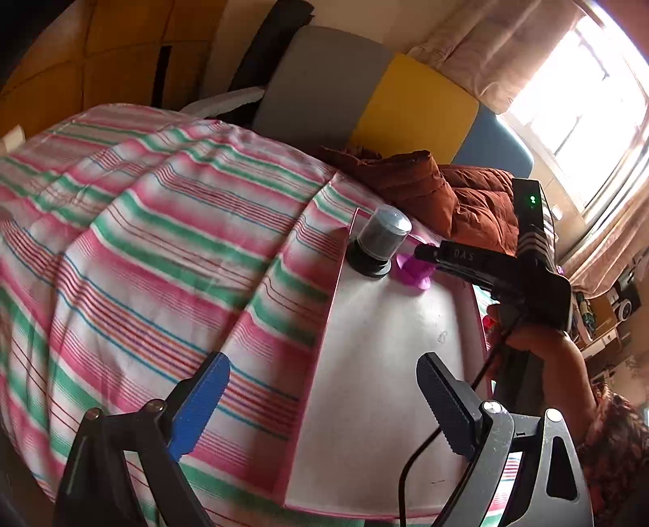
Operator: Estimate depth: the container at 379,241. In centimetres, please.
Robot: 24.4 cm
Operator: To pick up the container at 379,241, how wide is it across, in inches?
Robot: 1.7 in
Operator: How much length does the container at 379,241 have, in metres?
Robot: 0.079 m
